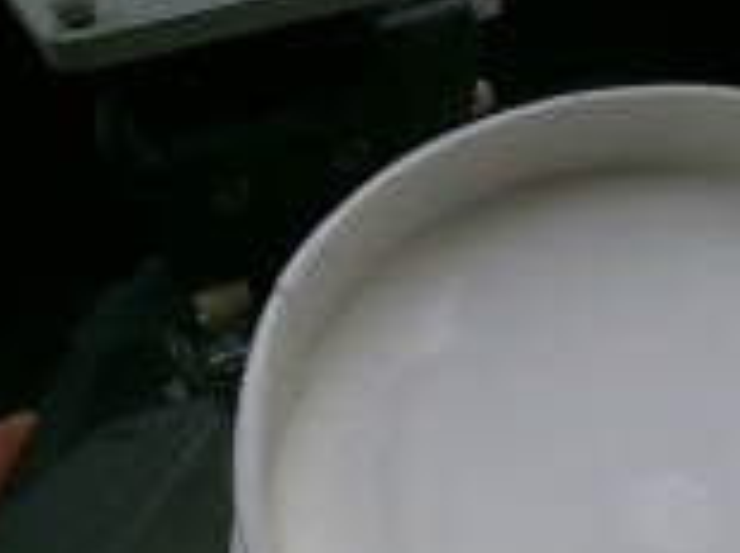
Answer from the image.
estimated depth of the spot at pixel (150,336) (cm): 17
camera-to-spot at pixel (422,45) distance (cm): 16
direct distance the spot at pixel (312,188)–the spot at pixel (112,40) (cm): 4
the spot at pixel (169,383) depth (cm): 16
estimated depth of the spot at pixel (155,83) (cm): 16
